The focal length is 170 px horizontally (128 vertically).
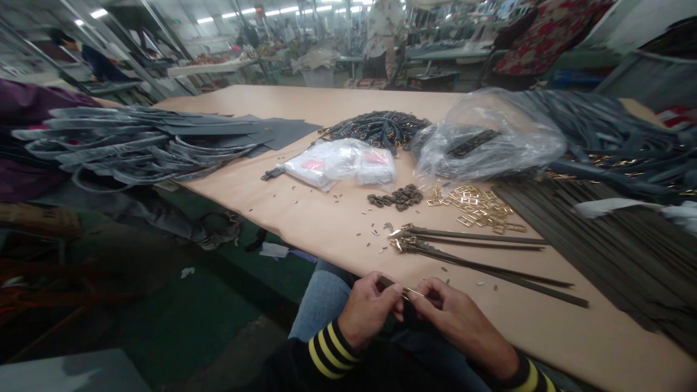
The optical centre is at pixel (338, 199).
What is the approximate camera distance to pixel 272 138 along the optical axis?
2.315ft

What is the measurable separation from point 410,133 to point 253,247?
1.280m

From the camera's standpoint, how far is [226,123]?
2.345 ft

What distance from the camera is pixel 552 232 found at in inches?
12.43

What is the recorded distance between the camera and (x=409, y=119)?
620 mm

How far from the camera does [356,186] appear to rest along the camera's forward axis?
1.497ft

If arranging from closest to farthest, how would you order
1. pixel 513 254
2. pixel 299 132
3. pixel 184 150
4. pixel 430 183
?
pixel 513 254 → pixel 430 183 → pixel 184 150 → pixel 299 132

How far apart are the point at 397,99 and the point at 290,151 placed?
1.242m

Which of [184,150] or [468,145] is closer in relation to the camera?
[468,145]

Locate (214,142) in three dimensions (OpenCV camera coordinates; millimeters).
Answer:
(-460, -280, 643)

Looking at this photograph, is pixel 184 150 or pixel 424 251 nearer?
pixel 424 251

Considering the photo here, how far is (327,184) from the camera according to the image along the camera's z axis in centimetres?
45.7

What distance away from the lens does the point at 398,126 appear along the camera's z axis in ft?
1.853

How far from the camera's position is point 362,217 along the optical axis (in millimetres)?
390

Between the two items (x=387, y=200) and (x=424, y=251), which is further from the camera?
(x=387, y=200)

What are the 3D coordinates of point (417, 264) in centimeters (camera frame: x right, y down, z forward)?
(14.1, 15.4, 30.5)

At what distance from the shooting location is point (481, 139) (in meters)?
0.469

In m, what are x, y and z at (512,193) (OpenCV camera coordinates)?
(0.395, -0.015, 0.391)

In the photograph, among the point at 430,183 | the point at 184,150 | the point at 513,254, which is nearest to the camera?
the point at 513,254

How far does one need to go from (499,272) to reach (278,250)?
1.085 metres

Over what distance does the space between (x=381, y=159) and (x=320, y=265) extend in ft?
1.241

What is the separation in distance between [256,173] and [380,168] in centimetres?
38.8

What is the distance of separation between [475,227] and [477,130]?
1.184 ft
